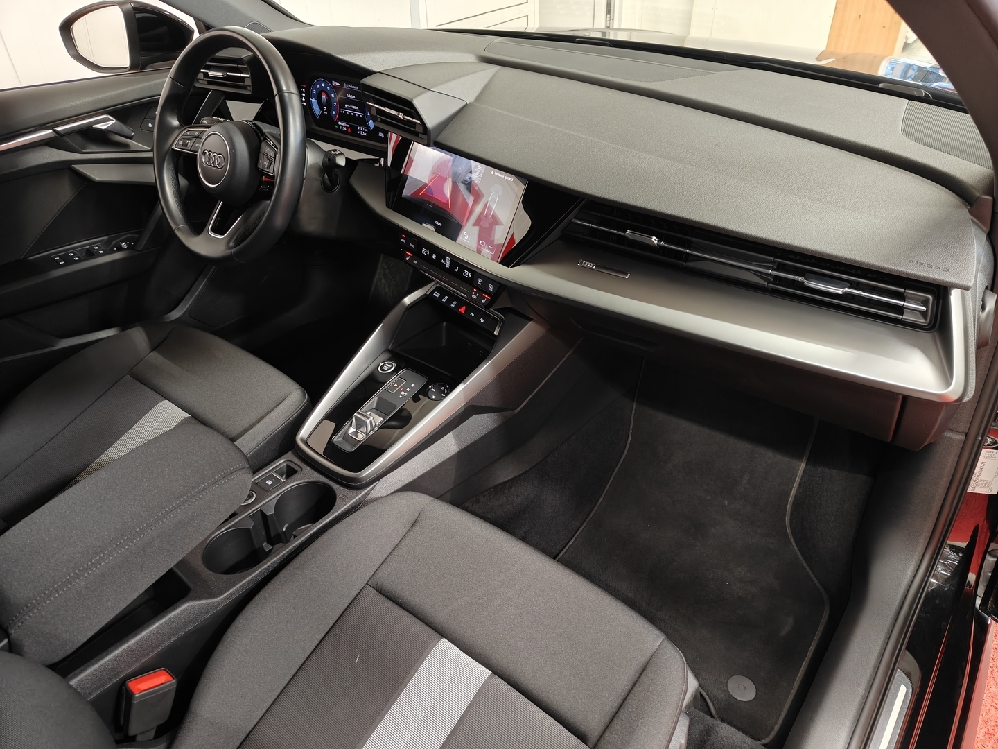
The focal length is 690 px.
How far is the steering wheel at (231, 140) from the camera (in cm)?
113.1
